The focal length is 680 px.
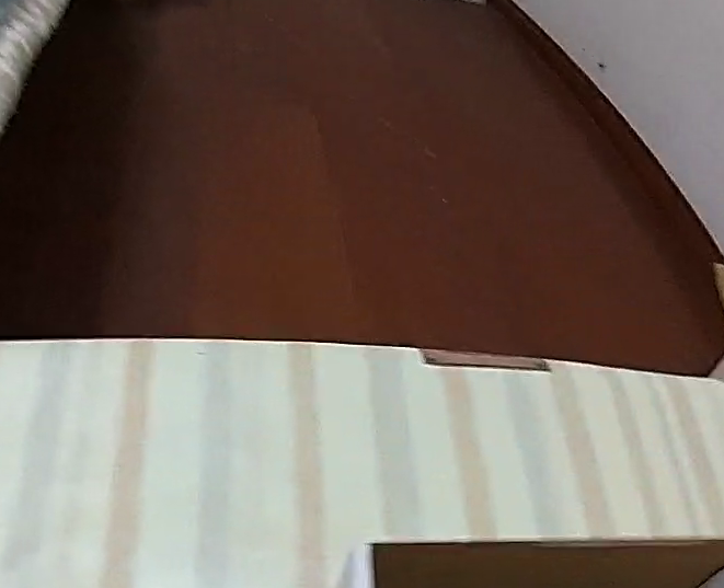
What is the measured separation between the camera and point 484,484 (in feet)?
1.020

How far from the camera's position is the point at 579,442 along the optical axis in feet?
1.115

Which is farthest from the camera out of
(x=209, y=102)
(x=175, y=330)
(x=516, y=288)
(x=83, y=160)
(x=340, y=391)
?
(x=209, y=102)

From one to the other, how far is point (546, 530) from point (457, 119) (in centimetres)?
134.5

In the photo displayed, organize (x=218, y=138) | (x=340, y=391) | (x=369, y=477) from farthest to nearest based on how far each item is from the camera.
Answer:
(x=218, y=138), (x=340, y=391), (x=369, y=477)

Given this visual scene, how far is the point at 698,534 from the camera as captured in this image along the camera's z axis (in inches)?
12.32

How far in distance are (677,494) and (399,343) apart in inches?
26.45

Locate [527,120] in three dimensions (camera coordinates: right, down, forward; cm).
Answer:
(42.0, -43.6, 159.9)

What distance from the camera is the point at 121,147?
1279 mm

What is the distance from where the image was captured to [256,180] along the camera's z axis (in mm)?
1235

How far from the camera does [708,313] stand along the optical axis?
1210 mm

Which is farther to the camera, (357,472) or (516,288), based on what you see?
(516,288)

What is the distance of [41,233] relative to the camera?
1.057 m

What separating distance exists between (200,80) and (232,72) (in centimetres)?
8.5

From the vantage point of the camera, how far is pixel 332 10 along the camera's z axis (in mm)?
1983

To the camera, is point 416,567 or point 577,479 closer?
point 416,567

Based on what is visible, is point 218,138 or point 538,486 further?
point 218,138

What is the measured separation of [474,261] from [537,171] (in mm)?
392

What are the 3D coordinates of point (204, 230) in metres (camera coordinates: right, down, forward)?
(-0.257, -0.110, 1.106)

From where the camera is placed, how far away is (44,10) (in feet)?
2.715

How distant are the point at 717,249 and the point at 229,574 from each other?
4.137 feet

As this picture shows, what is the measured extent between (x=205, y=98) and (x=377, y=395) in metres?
1.275

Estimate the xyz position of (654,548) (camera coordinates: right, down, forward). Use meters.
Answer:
(0.116, 0.085, 0.227)
